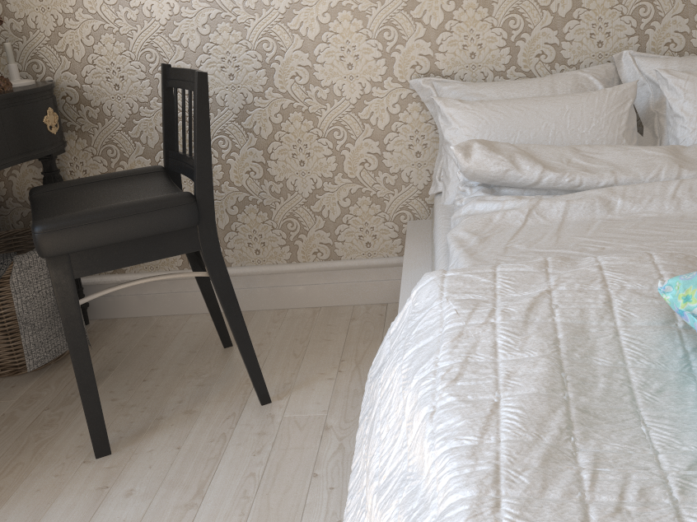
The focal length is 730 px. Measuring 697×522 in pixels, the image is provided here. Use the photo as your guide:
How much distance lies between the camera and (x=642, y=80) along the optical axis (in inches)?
79.1

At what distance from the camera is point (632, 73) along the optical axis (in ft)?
6.66

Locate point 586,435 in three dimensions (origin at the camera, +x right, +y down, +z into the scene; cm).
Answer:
(26, 19, 80)

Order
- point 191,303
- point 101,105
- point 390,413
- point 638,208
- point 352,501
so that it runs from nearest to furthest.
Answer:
point 390,413
point 352,501
point 638,208
point 101,105
point 191,303

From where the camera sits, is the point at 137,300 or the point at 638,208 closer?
the point at 638,208

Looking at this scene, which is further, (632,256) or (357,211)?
(357,211)

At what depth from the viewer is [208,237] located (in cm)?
172

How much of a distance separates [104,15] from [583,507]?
204 centimetres

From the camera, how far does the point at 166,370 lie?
216cm

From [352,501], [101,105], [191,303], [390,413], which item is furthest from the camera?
[191,303]

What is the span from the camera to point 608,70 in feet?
6.64

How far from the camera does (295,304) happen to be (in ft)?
8.09

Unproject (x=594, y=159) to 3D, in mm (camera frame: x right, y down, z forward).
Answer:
(591, -244, 1716)

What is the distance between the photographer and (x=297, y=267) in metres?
2.41

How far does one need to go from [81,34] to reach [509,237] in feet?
5.01

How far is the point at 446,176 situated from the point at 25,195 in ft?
4.71

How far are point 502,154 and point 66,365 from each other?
1.46m

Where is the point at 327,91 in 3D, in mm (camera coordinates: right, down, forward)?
(-65, -521, 2211)

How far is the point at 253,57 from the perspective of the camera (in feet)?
7.22

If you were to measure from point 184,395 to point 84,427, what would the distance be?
10.2 inches

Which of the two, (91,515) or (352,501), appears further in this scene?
(91,515)

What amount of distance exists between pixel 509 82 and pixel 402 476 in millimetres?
1413

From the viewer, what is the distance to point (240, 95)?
2.25 metres
